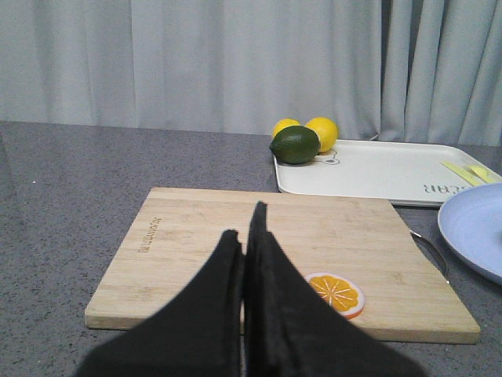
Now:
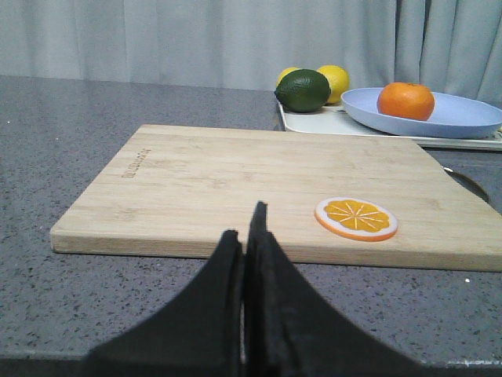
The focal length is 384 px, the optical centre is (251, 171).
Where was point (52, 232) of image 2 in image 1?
[86, 313]
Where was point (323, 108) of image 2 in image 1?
[314, 158]
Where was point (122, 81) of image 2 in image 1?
[131, 127]
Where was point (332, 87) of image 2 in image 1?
[321, 140]
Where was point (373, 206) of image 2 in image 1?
[346, 283]
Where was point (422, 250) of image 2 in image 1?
[382, 327]
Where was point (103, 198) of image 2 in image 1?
[125, 276]
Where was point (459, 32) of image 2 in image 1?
[440, 84]
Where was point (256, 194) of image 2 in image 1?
hidden
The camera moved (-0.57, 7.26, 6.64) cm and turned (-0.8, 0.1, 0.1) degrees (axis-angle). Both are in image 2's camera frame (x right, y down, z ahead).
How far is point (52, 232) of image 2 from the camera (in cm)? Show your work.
In image 1: (86, 313)
Lens distortion: small
Without the rotation = (86, 313) rotated by (0.8, -0.1, -0.1) degrees = (86, 307)
Parallax in y = 307 - 232 = 75 px
Pixels from centre = 307 - 171 = 136 px
Depth = (focal length * move down - pixels from centre * move ahead) / parallax = (384 * 7.26 - 136 * 6.64) / 75 = (2787.84 - 903.04) / 75 = 1884.8 / 75 = 25.1 cm
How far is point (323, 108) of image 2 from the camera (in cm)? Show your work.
In image 1: (314, 158)
Lens distortion: small
Without the rotation = (314, 158) rotated by (0.8, -0.1, -0.1) degrees = (313, 153)
Parallax in y = 153 - 108 = 45 px
Pixels from centre = 153 - 171 = -18 px
Depth = (focal length * move down - pixels from centre * move ahead) / parallax = (384 * 7.26 - (-18) * 6.64) / 45 = (2787.84 - (-119.52)) / 45 = 2907.36 / 45 = 64.6 cm
